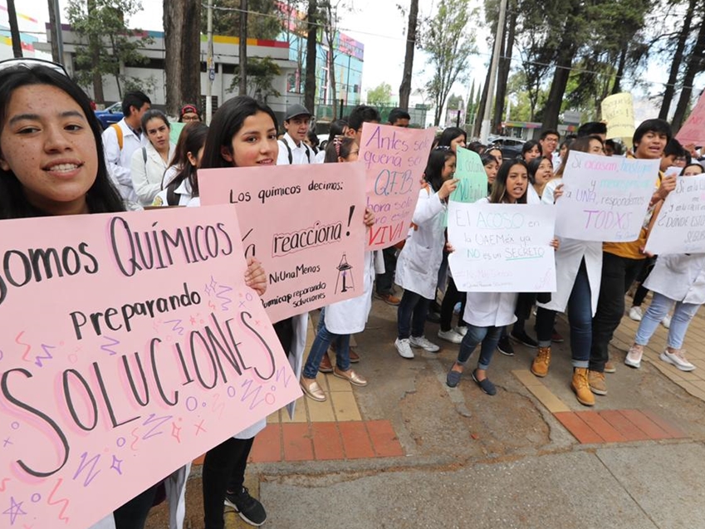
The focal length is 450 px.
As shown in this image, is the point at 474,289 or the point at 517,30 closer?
the point at 474,289

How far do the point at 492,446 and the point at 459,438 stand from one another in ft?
0.67

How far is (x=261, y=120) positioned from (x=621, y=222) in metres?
2.69

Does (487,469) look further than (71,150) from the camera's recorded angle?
Yes

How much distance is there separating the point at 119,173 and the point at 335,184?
359 cm

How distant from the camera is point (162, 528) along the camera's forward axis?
6.71ft

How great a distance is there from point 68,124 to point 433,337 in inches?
151

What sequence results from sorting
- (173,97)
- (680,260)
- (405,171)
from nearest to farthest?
(405,171), (680,260), (173,97)

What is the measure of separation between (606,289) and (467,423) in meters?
1.59

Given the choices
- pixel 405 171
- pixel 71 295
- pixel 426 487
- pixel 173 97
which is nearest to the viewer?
pixel 71 295

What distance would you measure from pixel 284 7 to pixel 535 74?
1479 cm

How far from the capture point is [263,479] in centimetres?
241

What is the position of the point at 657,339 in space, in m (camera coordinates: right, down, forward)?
(3.24, 0.80, 4.88)

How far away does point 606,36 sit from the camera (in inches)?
752

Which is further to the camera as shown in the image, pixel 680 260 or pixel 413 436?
pixel 680 260

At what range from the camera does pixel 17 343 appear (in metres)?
0.95

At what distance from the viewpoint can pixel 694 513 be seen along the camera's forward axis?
2467 millimetres

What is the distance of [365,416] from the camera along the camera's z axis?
3.04 meters

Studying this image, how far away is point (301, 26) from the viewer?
25808mm

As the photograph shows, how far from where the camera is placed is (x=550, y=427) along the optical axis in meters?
3.13

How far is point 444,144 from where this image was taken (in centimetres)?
513

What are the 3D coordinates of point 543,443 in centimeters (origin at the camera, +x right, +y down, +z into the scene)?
(124, 116, 295)

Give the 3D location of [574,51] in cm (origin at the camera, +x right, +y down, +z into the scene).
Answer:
(1023, -986, 2110)
